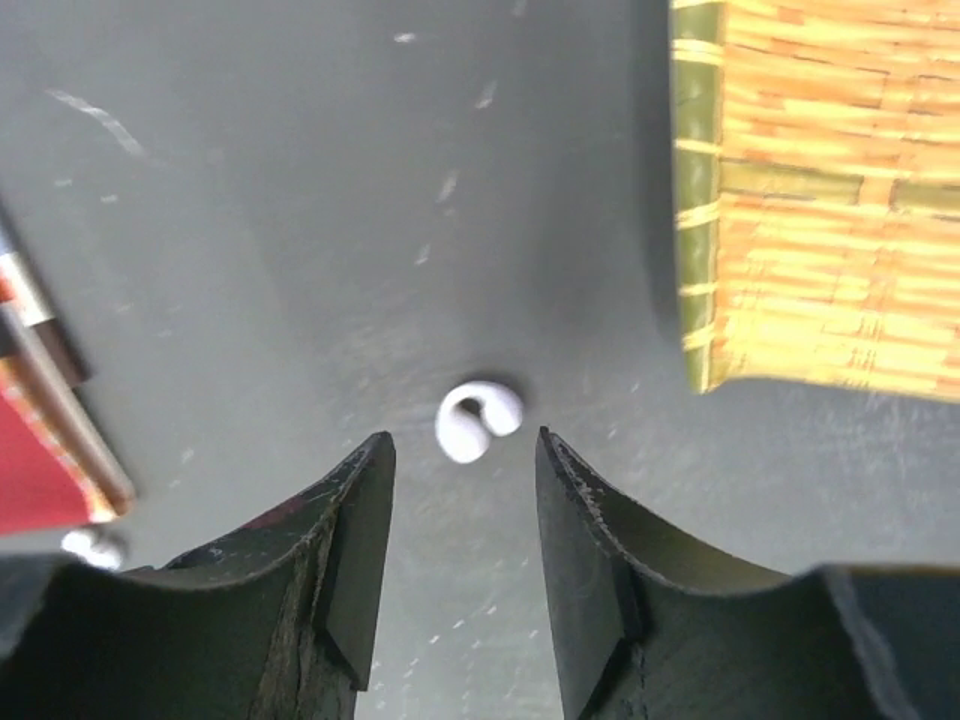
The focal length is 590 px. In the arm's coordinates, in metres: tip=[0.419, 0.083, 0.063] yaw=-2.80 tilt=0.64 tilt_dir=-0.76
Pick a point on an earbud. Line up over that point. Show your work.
Earbud: pixel (461, 434)
Going straight down, the gripper lands at: (512, 385)
Error right in the image ≈ -0.015 m
Error up in the image ≈ -0.017 m
Image right, in the arm's axes = (cos(yaw), sin(yaw)) = (cos(-2.80), sin(-2.80)) = (-0.942, -0.335)
Image up, in the arm's axes = (-sin(yaw), cos(yaw)) = (0.335, -0.942)
Move = error right × image right + error up × image up = -0.015 × (-0.942, -0.335) + (-0.017) × (0.335, -0.942) = (0.008, 0.021) m
Target = tip + move = (0.419, 0.083) + (0.008, 0.021) = (0.427, 0.104) m
Length of the move = √(0.008² + 0.021²) = 0.022 m
Lined up already (within 0.02 m)? 0.022 ≥ 0.02, so no
